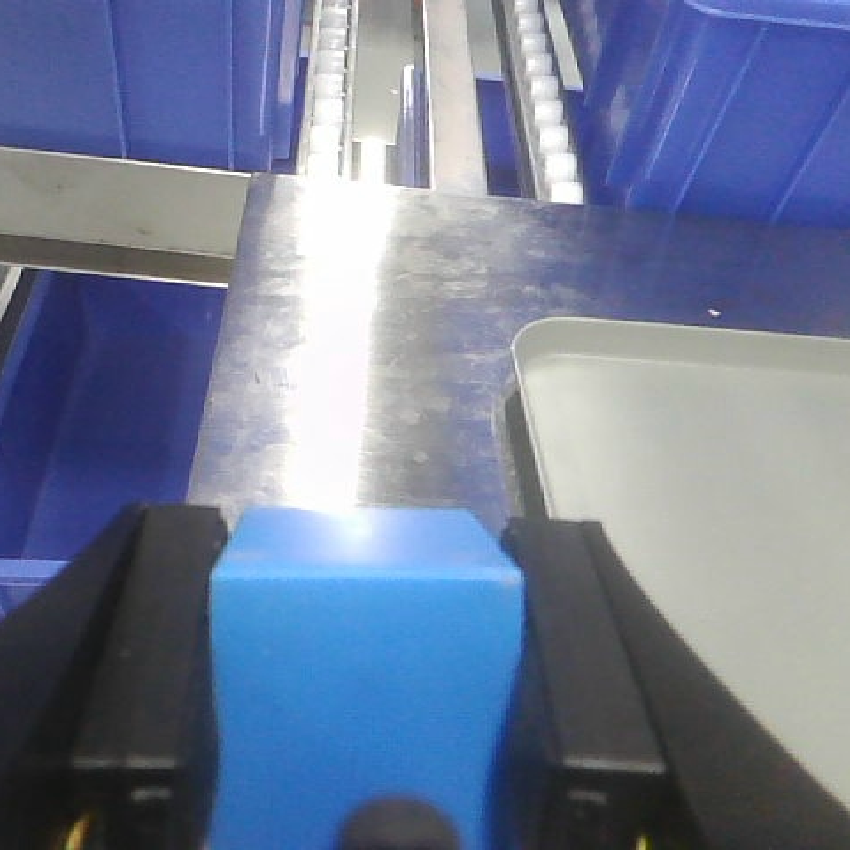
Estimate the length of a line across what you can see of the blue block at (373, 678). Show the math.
Actual span ≈ 3.3 cm
Edges: (212, 677), (515, 680)
Span in the image = √((515 - 212)² + (680 - 677)²) = 303 px
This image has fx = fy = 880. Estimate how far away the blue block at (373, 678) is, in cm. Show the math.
Distance = focal length · actual span / span in the image = 880 · 3.3 / 303 = 9.6 cm
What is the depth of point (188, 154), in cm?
55.8
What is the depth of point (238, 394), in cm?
39.0
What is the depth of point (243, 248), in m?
0.48
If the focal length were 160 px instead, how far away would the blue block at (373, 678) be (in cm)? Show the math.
Distance = focal length · actual span / span in the image = 160 · 3.3 / 303 = 1.7 cm
